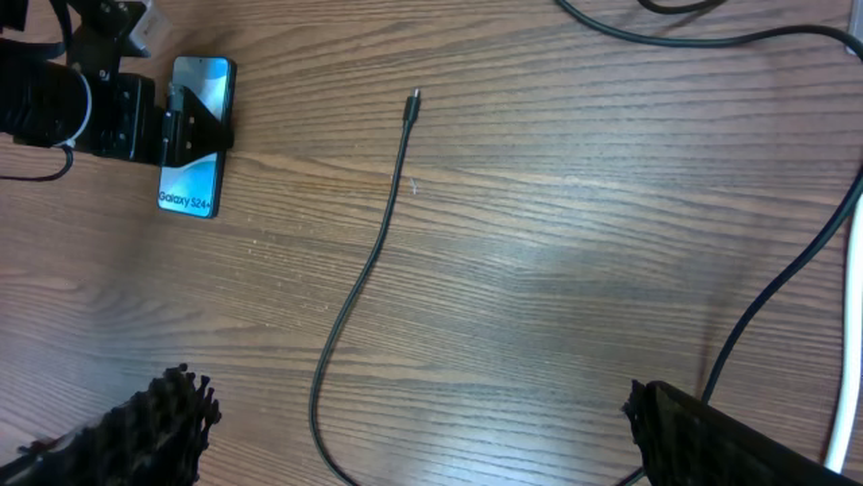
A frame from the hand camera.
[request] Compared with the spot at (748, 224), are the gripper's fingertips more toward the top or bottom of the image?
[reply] bottom
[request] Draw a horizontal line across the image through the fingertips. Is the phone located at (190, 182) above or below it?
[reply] above
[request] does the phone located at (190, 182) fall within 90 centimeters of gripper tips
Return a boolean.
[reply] true
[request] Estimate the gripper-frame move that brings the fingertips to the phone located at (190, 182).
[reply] left 23.8 centimeters; down 5.6 centimeters; forward 34.5 centimeters
